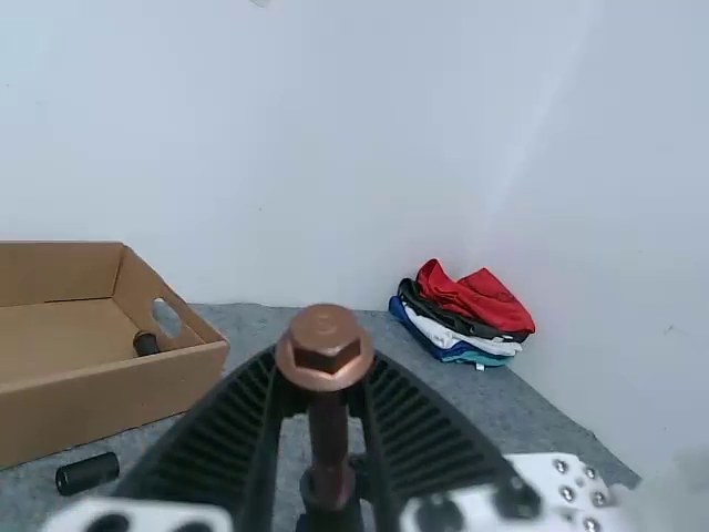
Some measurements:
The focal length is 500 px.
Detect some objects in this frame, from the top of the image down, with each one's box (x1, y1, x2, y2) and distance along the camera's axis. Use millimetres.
- cardboard box: [0, 243, 229, 468], 438 mm
- red cloth: [417, 259, 535, 332], 775 mm
- black cloth: [398, 278, 528, 342], 776 mm
- blue cloth: [389, 296, 512, 367], 719 mm
- white cloth: [403, 303, 522, 357], 710 mm
- black cylinder: [133, 331, 160, 357], 459 mm
- black cylinder: [55, 452, 120, 497], 317 mm

